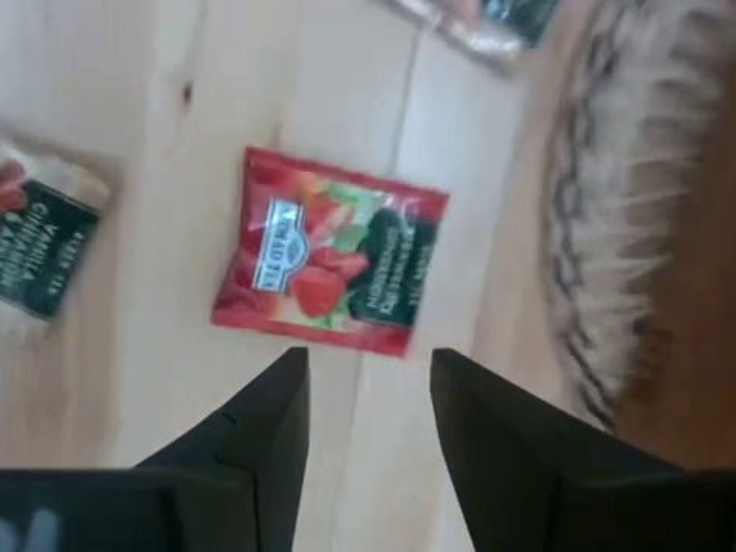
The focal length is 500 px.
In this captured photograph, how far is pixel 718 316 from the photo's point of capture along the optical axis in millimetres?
188

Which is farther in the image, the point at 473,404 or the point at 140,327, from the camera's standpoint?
the point at 140,327

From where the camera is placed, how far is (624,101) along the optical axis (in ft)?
0.65

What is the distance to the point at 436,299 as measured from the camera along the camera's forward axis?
200 mm

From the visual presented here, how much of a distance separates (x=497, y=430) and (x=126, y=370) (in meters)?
0.15

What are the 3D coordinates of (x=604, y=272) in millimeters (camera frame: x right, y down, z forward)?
(95, -1, 209)

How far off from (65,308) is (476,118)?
0.17 m

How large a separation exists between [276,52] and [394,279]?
3.61 inches

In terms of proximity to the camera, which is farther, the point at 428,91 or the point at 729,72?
the point at 729,72

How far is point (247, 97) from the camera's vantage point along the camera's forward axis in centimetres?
17.1

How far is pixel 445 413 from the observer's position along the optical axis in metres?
0.10

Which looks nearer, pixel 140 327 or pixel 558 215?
pixel 140 327

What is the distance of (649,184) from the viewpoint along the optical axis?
207mm

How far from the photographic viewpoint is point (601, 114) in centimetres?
19.7

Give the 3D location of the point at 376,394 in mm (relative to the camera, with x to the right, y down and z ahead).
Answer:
(3, 48, 201)

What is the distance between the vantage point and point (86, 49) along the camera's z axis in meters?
0.16

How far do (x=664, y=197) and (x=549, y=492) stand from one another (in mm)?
185

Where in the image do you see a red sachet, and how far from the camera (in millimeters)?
[330, 250], 182 millimeters
